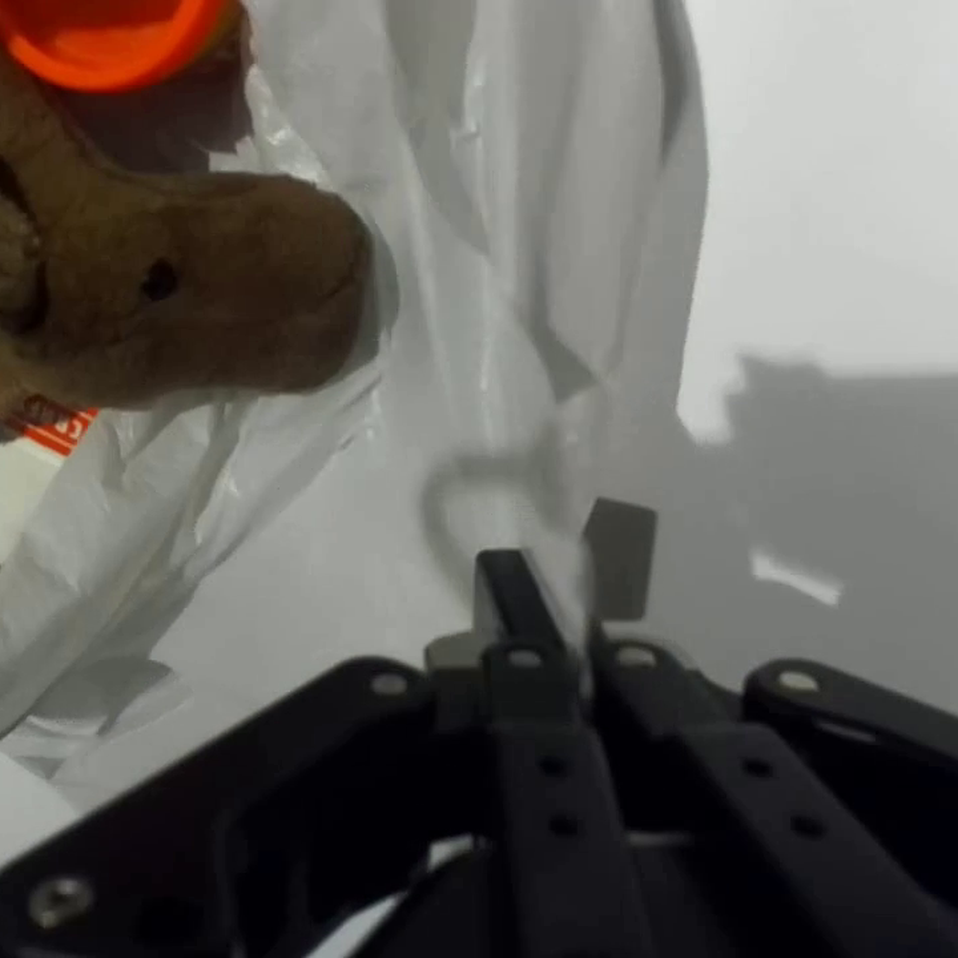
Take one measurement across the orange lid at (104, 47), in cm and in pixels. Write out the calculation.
Physical size ≈ 3.8 cm
Endpoints: (4, 47), (217, 47)
Apparent size = 217 − 4 = 213 px
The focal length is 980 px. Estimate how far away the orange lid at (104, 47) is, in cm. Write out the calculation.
Distance from the camera = focal length × physical size ÷ apparent size = 980 × 3.8 ÷ 213 = 17.5 cm
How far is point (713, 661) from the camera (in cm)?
23.7
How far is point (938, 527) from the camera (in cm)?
21.3
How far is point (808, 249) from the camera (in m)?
0.204
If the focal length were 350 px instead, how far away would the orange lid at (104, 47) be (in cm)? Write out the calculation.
Distance from the camera = focal length × physical size ÷ apparent size = 350 × 3.8 ÷ 213 = 6.2 cm
